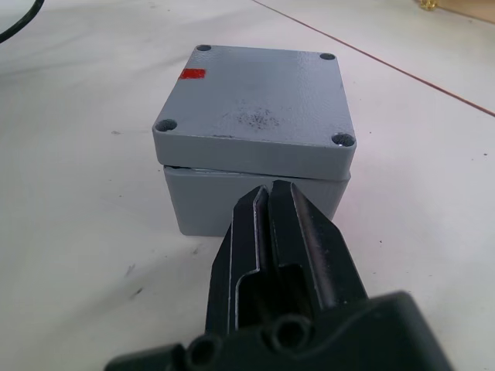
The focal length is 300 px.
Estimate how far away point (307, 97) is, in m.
0.12
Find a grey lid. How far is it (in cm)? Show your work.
Pixel: (265, 111)
Opposite edges: (165, 104), (350, 118)
Span in pixels = √((350 - 165)² + (118 - 104)²) = 186 px
True span ≈ 6.5 cm
Depth = focal length · true span / span in pixels = 300 · 6.5 / 186 = 10.5 cm
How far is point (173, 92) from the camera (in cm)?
11.3
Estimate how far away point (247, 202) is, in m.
0.10
